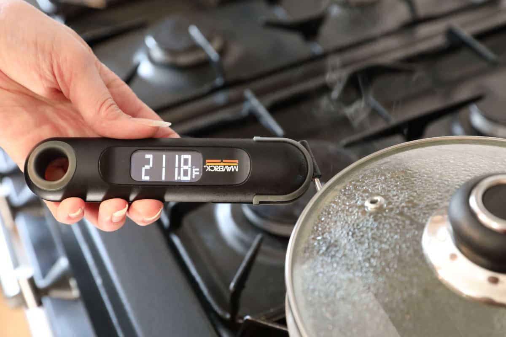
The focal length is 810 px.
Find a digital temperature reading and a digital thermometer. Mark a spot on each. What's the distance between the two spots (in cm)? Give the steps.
Digital temperature reading: pixel (166, 166), depth: about 43.8 cm
Digital thermometer: pixel (172, 169), depth: about 43.6 cm
Offset across the image: about 0.4 cm
Depth offset = 43.8 - 43.6 = 0.2 cm
Straight-line distance = sqrt(offset across the image^2 + depth offset^2) = sqrt(0.4^2 + 0.2^2) = 0.4 cm
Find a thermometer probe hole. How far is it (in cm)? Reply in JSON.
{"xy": [50, 166], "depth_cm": 46.5}
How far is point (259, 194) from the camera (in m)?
0.439
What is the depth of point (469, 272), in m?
0.365
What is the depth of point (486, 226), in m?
0.350
